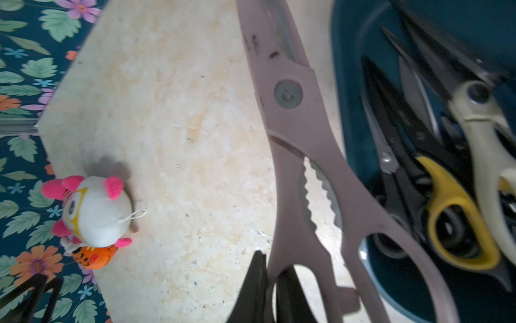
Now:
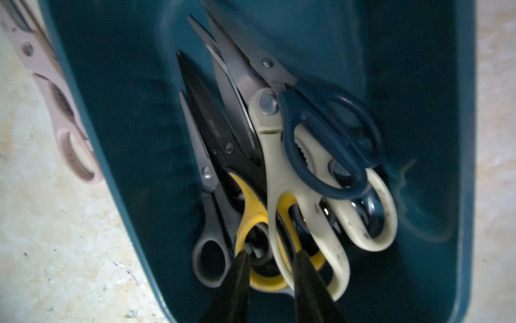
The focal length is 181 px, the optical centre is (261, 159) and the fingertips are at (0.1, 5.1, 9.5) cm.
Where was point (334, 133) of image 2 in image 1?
out of view
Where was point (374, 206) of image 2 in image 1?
out of view
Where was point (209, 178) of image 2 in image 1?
[388, 161]
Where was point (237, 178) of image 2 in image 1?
[430, 162]
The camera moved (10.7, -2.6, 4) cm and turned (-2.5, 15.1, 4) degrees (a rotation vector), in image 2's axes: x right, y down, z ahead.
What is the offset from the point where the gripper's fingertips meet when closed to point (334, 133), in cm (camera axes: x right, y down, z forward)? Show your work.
Match in image 1: out of view, so can't triangulate
Depth ≈ 10.1 cm
Right of the camera ≈ 4.1 cm
Down from the camera ≈ -1.3 cm
From the fingertips = (right, down, depth) - fingertips = (4.1, -1.3, 10.1) - (0.1, 5.1, 9.5) = (4.0, -6.4, 0.6) cm
Between the fingers? no
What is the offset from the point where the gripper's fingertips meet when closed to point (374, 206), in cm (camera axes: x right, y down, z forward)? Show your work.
Match in image 1: out of view, so can't triangulate
Depth ≈ 11.7 cm
Right of the camera = (x - centre x) * depth / focal length = (374 - 261) * 11.7 / 181 = 7.3 cm
Down from the camera = (y - centre y) * depth / focal length = (206 - 159) * 11.7 / 181 = 3.0 cm
From the fingertips = (right, down, depth) - fingertips = (7.3, 3.0, 11.7) - (0.1, 5.1, 9.5) = (7.2, -2.1, 2.2) cm
Between the fingers? no
